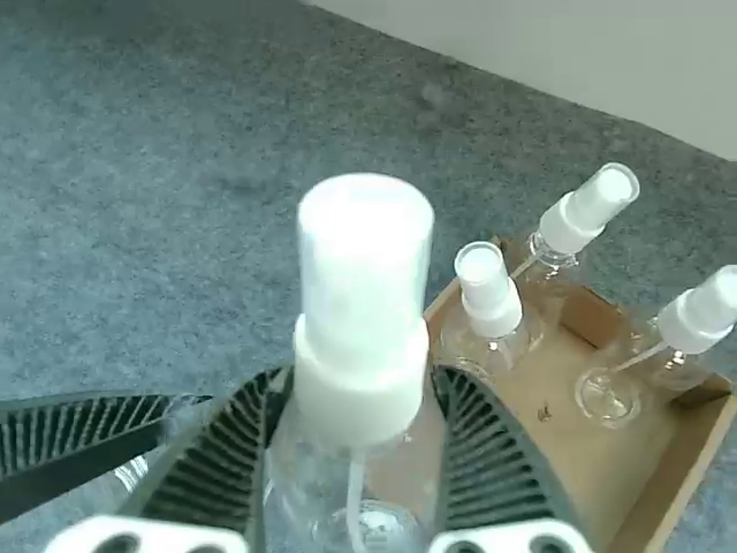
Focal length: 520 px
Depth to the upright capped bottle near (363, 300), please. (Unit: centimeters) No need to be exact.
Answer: 8
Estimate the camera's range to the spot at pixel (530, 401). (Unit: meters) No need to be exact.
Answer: 0.31
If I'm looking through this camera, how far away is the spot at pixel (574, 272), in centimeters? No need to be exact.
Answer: 25
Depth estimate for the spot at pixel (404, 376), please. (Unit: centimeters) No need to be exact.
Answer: 9
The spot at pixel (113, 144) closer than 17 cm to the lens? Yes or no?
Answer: no
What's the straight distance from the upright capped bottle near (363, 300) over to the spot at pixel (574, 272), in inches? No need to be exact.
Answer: 8
